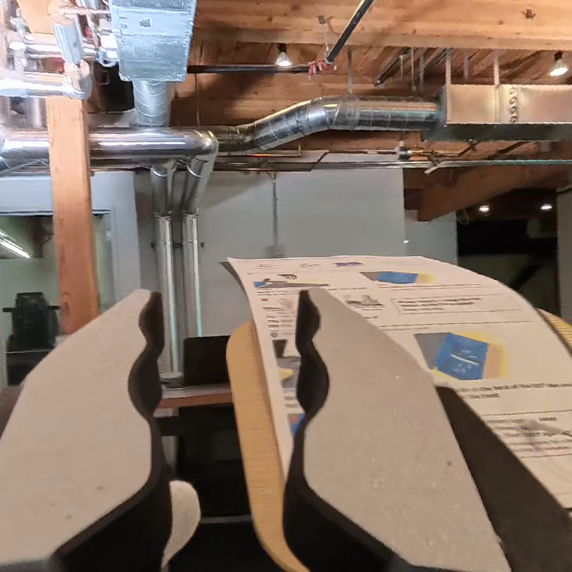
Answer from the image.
Please compare point column 107, row 246 and point column 361, row 166 and say which is nearer to the camera.
=> point column 107, row 246
Of point column 468, row 280 and point column 291, row 403, which is a longer way from the camera?
=> point column 468, row 280
What's the depth to point column 179, row 386 in feet? Say it as you would aloud.
=> six feet
distance camera point column 16, row 301
In feet, please. Say it as you would aloud.
=> twelve feet
Taking depth into account, what's the distance between point column 468, row 280 and point column 16, row 301 in feet? Say it as you would aloud.
=> thirteen feet
